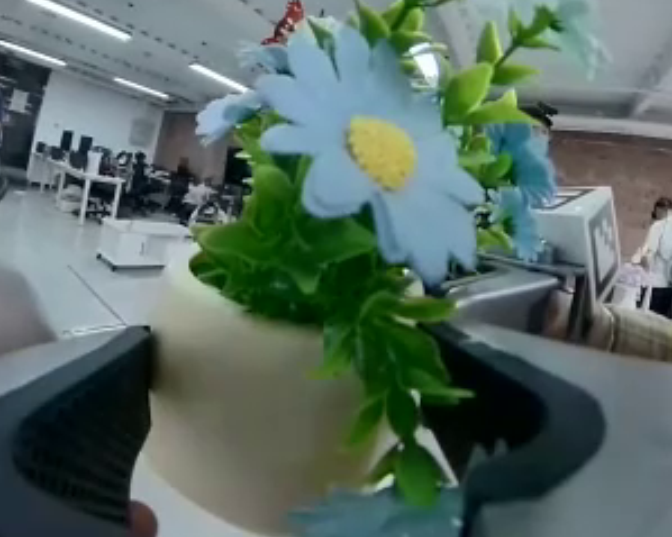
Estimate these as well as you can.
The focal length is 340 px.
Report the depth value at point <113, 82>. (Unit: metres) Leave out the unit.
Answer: 3.94
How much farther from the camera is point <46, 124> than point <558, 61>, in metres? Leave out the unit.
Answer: 0.79
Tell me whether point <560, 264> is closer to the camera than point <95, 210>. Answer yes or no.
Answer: yes
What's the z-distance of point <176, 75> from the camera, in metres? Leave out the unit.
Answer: 4.05
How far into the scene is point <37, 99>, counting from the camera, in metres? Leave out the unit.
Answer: 3.63
